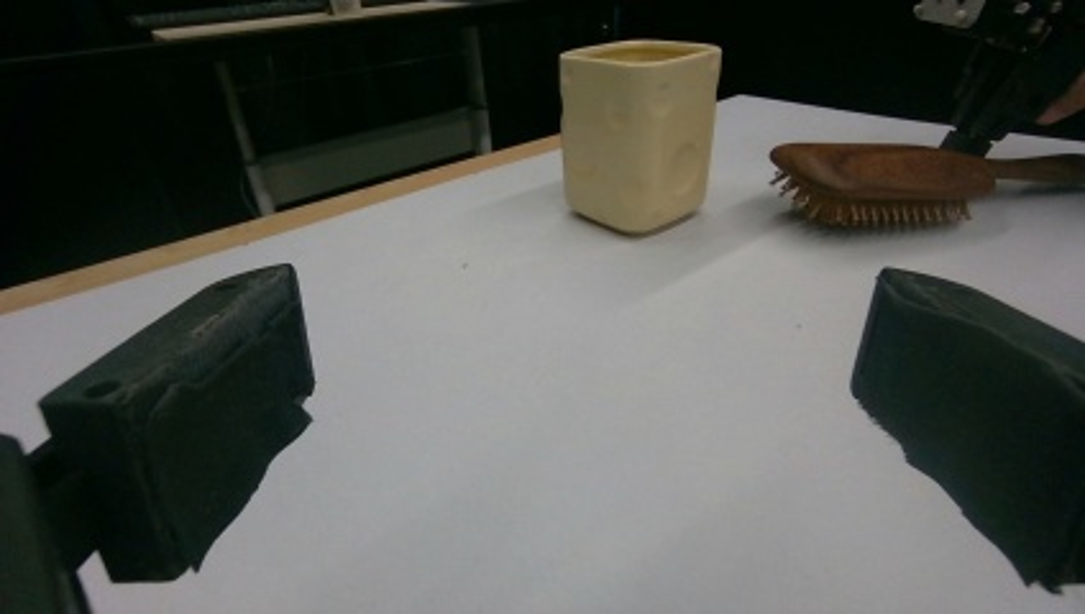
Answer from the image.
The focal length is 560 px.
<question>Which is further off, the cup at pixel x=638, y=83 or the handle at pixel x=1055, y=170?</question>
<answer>Farther: the handle</answer>
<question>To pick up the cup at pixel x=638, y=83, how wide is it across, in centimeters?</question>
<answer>I'd estimate 9.9 cm.</answer>
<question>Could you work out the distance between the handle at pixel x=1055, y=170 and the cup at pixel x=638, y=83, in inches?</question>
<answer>I get 13.0 in.</answer>
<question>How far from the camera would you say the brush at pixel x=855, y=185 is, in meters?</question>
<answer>0.345 m or so.</answer>
